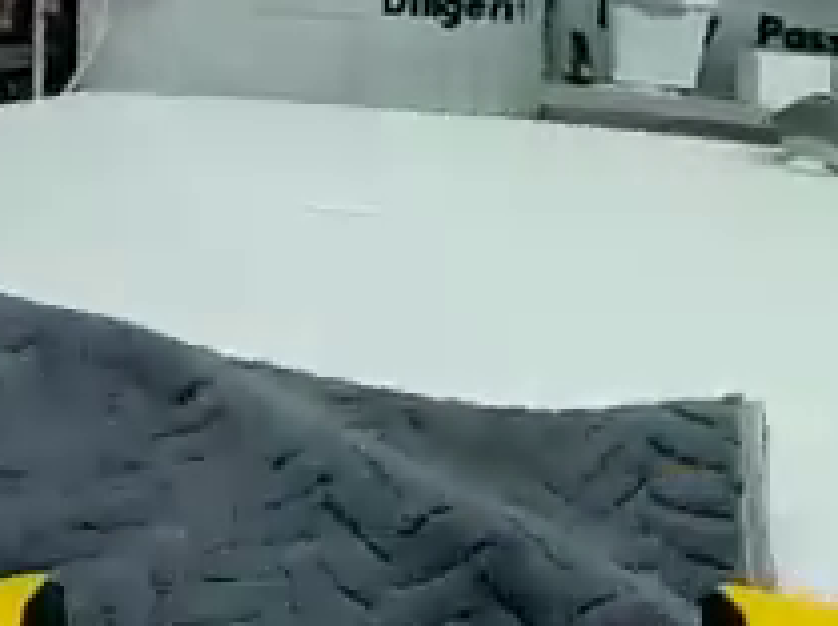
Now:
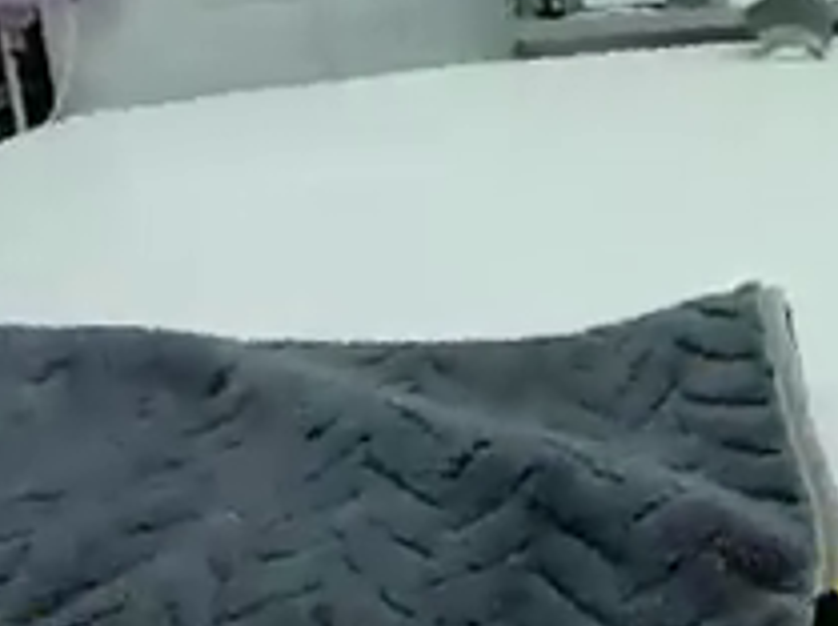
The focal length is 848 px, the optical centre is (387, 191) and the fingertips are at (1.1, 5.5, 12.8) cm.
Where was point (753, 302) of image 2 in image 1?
[732, 415]
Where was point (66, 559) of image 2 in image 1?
[9, 542]
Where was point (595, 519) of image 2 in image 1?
[539, 602]
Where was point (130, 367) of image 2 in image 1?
[105, 358]
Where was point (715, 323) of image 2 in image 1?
[692, 428]
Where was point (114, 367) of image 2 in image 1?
[90, 355]
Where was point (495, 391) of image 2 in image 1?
[462, 455]
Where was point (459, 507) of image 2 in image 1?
[407, 566]
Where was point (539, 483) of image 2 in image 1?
[490, 557]
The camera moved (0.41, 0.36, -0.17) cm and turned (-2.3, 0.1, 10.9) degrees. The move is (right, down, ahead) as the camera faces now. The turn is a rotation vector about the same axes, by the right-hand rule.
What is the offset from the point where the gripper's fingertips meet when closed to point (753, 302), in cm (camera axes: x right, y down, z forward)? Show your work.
Same point in image 1: (732, 415)
Lens distortion: too large to triangulate
Depth by eye ≈ 24.3 cm
Right of the camera ≈ 11.3 cm
Down from the camera ≈ 3.4 cm
Offset = (right, down, depth) − fingertips = (11.3, 3.4, 24.3) − (1.1, 5.5, 12.8) = (10.2, -2.1, 11.5) cm
Between the fingers? no
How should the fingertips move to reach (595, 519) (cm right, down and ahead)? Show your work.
Same point in image 1: (539, 602)
Lens distortion: too large to triangulate
Depth by eye ≈ 18.7 cm
Right of the camera ≈ 4.9 cm
Down from the camera ≈ 7.8 cm
Offset = (right, down, depth) − fingertips = (4.9, 7.8, 18.7) − (1.1, 5.5, 12.8) = (3.8, 2.3, 5.9) cm
Between the fingers? no
